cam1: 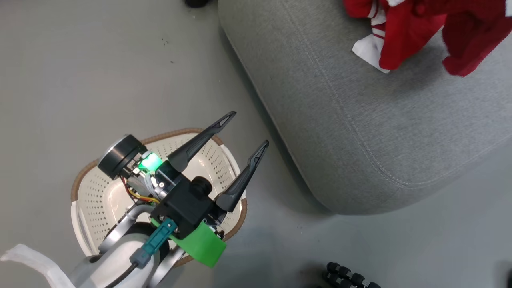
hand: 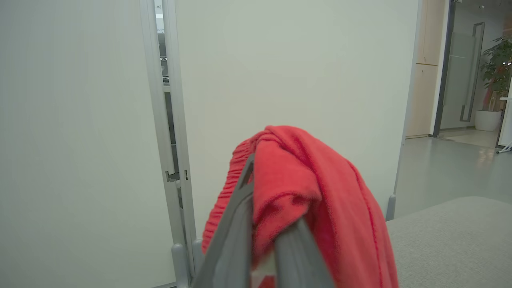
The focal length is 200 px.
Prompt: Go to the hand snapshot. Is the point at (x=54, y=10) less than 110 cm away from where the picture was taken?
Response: yes

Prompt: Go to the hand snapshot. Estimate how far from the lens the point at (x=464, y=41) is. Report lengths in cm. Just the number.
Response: 318.8

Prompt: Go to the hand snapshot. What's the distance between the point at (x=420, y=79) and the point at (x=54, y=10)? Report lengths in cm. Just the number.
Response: 413.6

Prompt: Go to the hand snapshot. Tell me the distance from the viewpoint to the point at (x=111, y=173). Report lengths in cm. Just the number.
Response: 57.2

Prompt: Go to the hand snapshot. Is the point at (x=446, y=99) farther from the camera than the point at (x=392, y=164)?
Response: yes

